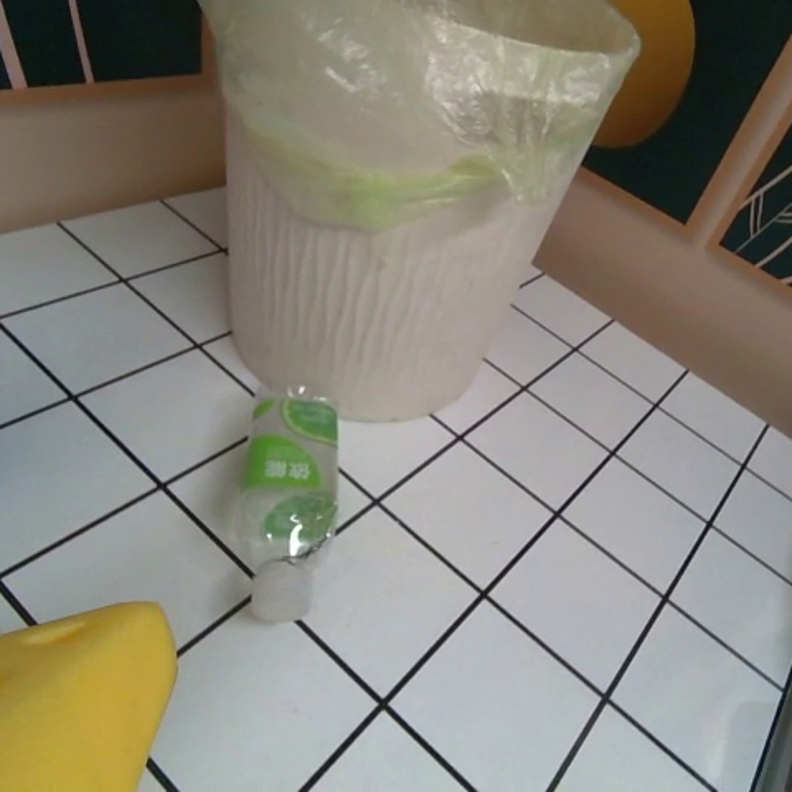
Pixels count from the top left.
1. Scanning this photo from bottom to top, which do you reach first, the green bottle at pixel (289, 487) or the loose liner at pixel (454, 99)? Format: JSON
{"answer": "the green bottle"}
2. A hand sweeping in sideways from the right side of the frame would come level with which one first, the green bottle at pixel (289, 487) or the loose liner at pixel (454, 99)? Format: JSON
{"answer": "the loose liner"}
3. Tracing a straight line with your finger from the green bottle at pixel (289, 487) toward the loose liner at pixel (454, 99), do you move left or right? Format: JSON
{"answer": "right"}
